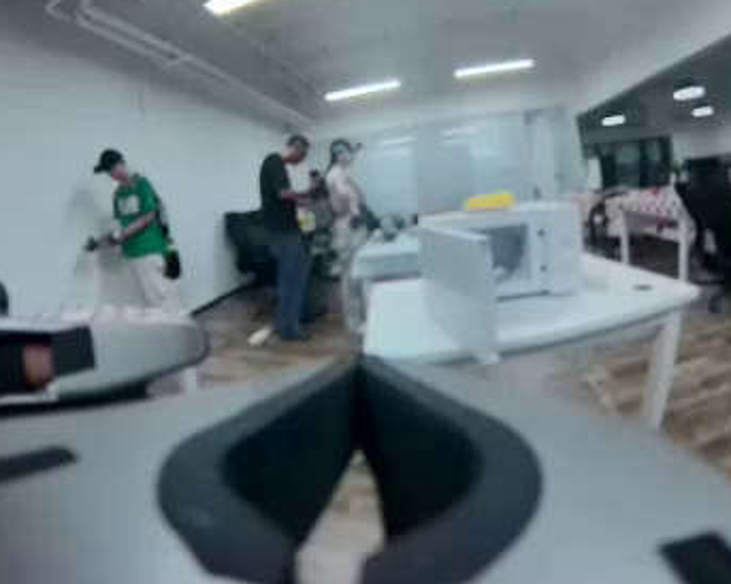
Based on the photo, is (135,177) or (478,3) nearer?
(135,177)

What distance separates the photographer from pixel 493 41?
13.686 ft

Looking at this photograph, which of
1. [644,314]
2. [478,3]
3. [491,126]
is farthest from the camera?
[491,126]

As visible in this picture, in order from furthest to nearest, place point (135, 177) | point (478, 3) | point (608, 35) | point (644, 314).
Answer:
1. point (478, 3)
2. point (608, 35)
3. point (135, 177)
4. point (644, 314)

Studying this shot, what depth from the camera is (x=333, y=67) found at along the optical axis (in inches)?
187.88

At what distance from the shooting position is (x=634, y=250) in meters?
3.538

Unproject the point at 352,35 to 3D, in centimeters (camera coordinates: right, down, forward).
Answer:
(-19.5, -398.9, 396.6)

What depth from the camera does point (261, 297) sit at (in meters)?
3.969

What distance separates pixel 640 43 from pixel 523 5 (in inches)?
72.84

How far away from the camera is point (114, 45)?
2.030 meters

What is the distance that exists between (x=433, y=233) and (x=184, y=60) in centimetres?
326.4

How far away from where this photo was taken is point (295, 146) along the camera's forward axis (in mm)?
2375

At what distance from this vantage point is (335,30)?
12.376ft

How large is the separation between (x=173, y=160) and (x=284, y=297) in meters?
2.138

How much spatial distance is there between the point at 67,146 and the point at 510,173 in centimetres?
633.4

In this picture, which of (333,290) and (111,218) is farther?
(333,290)

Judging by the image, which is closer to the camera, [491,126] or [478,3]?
[478,3]

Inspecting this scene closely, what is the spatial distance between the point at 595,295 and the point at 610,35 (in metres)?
4.588

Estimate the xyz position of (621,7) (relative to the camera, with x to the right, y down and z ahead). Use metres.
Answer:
(3.257, -3.202, 2.268)

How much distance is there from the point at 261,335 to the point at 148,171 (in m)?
2.054

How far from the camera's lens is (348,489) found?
136.2cm

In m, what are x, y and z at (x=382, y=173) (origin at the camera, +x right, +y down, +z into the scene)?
(0.337, -2.232, 5.794)

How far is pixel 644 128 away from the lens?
3.950 m
